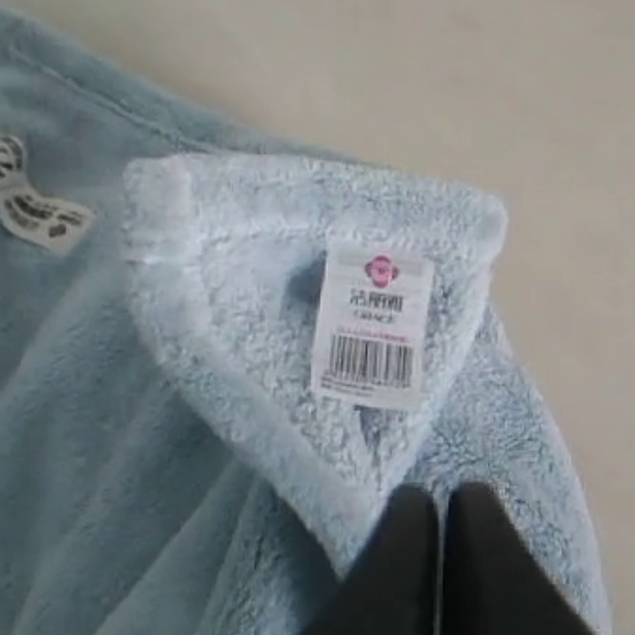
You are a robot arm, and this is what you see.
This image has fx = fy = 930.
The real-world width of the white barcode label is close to 3.0 centimetres.
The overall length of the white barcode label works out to 4.5 centimetres.
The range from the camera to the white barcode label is 25.1 centimetres.
